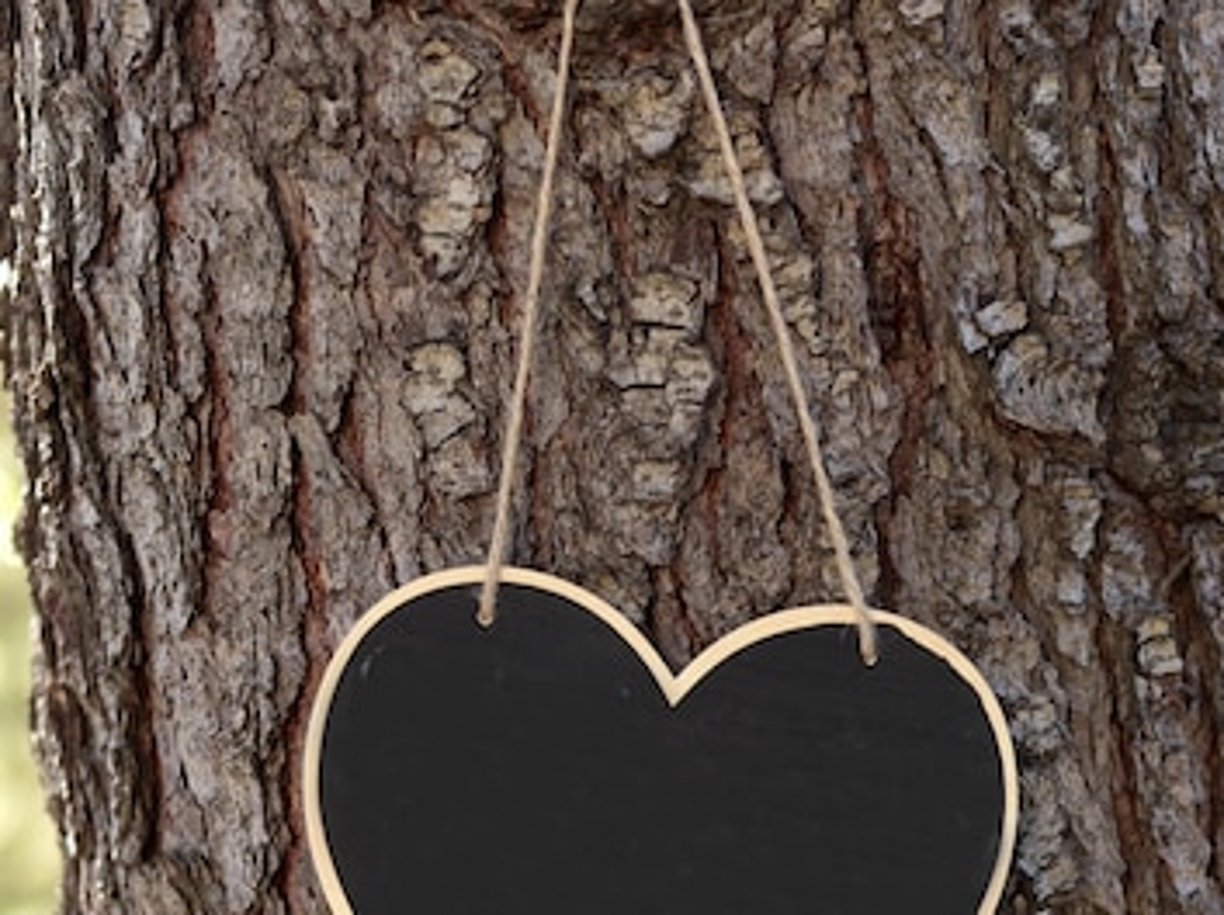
The heart-shaped sign at pixel (x=653, y=861) is how far from the light wood border at pixel (x=674, y=694) in m? Number only.
0.046
does the camera sit more than 0.4 m from point (x=473, y=625)
Yes
Next, the distance between point (x=247, y=417) and the hanging string at pixel (x=757, y=265). Measure in m. Number only.
0.149
I want to know how far point (x=296, y=525) is from the camera. Measure in m. Number only.
0.996
please estimate depth for the heart-shaped sign
Measure in m. Number only.
0.986
Range to the hanging string in m? Number only.
0.963
What's the depth to the light wood border in m? Number only.
0.978
